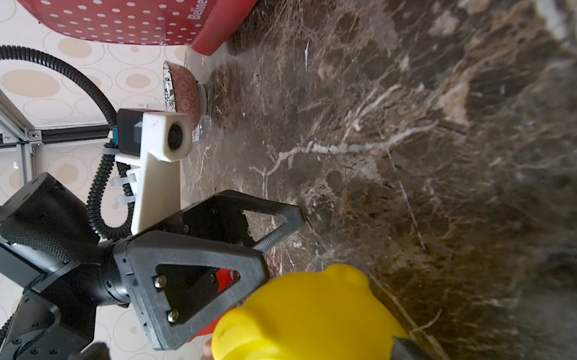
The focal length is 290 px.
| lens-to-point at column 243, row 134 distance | 33.6 cm |
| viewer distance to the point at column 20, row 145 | 68.9 cm |
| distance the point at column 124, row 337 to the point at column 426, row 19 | 91.7 cm |
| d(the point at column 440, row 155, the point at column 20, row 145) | 97.3 cm |
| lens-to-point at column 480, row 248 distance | 12.1 cm |
